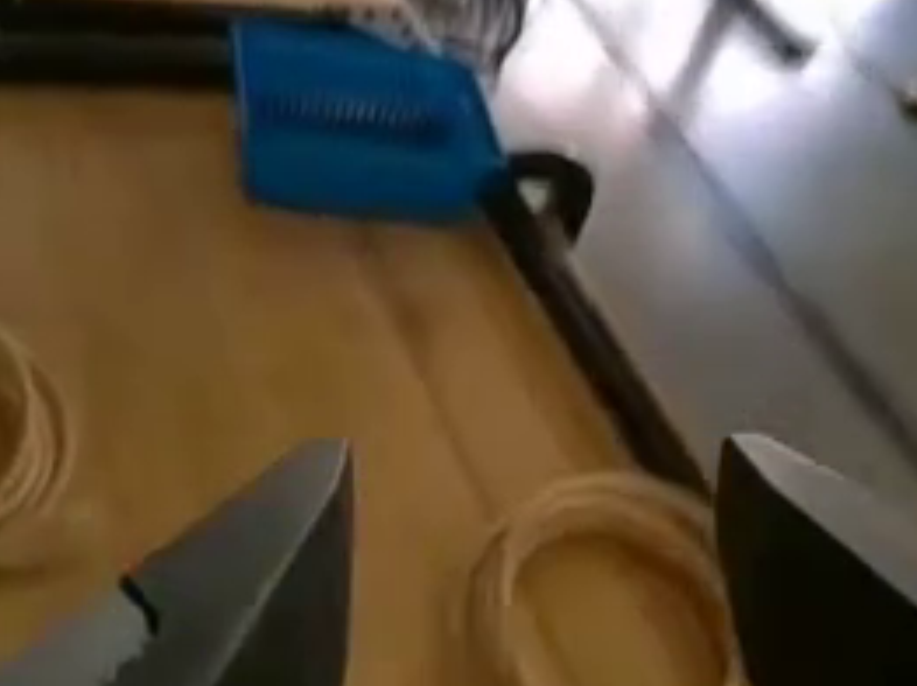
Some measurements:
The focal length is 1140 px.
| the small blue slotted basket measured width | 6.0 in |
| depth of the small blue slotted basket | 27.8 in |
